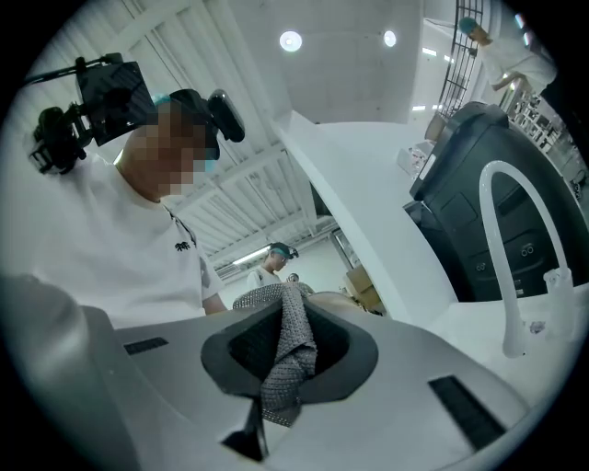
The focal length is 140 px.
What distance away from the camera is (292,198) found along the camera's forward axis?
9.173ft

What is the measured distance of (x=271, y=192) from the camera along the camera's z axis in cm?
244.0

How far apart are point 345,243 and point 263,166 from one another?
1866mm

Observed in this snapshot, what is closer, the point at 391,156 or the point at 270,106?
the point at 270,106

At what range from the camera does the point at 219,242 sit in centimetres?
308.1

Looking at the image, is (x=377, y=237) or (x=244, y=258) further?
(x=244, y=258)

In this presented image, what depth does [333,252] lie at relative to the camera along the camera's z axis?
137.53 inches

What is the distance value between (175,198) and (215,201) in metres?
0.630

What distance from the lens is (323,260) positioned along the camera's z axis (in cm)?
350.6

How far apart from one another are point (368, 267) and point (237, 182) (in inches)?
79.90

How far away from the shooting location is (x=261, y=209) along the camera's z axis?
8.939ft

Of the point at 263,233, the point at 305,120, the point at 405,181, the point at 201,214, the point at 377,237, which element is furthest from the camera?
the point at 263,233

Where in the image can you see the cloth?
(293, 345)

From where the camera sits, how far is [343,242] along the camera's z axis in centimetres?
246.0

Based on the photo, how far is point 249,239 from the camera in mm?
3298

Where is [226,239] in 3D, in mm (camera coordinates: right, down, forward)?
(-1588, 148, 3116)

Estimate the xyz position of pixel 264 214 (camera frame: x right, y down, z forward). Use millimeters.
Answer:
(-620, -395, 2900)

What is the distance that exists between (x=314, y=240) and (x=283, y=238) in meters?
0.850
